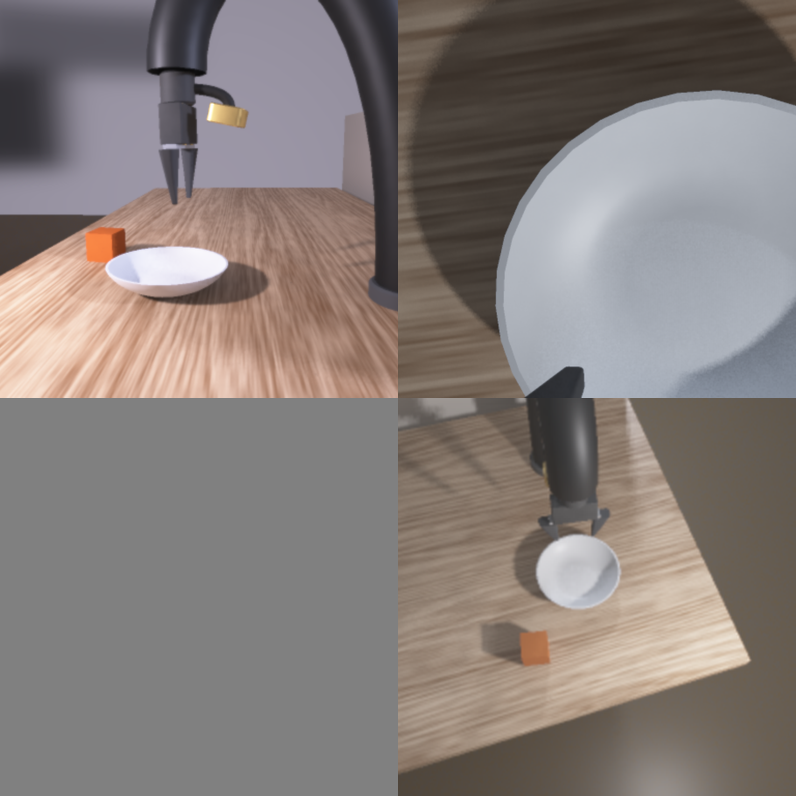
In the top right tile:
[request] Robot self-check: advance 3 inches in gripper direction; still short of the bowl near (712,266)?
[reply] Yes
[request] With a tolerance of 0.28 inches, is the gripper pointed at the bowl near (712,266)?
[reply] No
